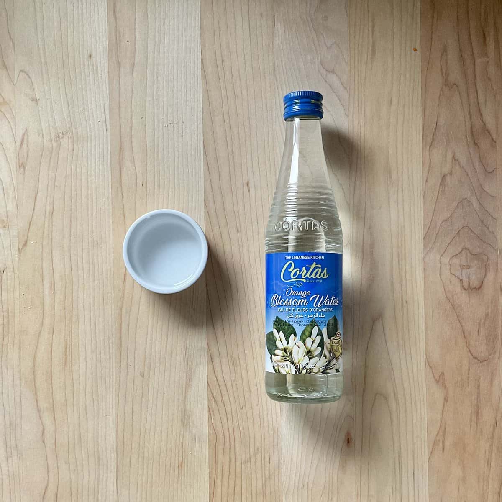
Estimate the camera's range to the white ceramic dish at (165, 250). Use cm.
That's 56.4 centimeters.
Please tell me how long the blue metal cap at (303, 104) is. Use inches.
1.1 inches.
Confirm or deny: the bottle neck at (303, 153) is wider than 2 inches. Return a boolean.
false
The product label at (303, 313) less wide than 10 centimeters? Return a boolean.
true
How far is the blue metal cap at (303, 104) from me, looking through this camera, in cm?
It's about 52.8 centimeters away.
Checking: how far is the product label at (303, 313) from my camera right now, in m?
Roughly 0.517 meters.
